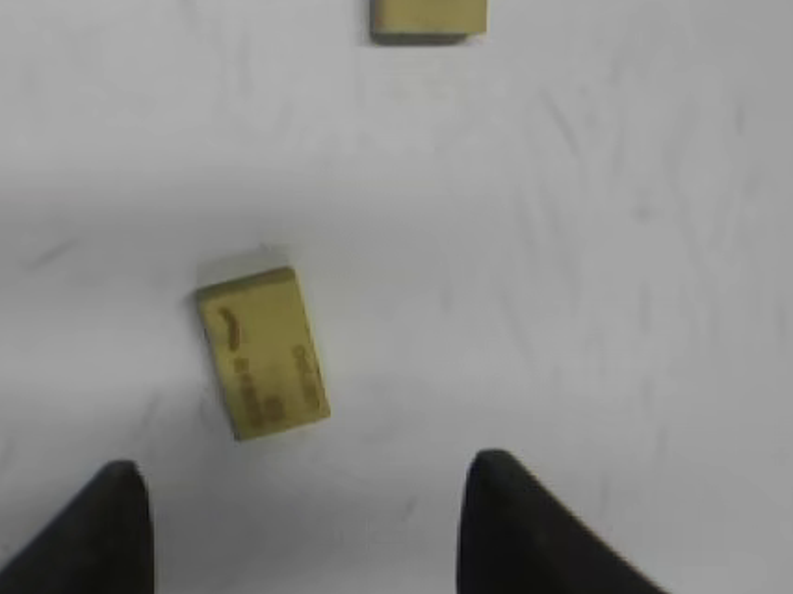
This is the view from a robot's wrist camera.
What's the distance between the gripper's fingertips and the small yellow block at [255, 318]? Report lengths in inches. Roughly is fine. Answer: 3 inches
